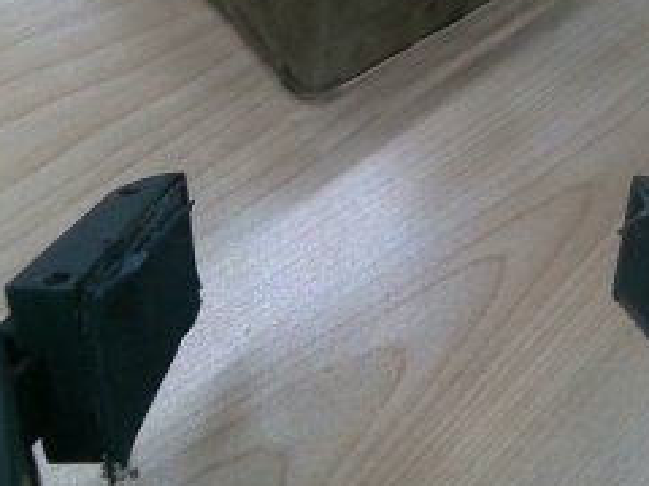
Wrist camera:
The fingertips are 51 mm off the table.
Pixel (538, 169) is 0 mm above the table.
